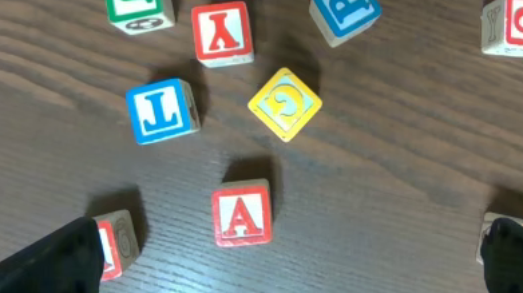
gripper-frame offset to the cube near (344, 4)? Go 3.1 cm right, 0.9 cm up and 16.5 cm forward.
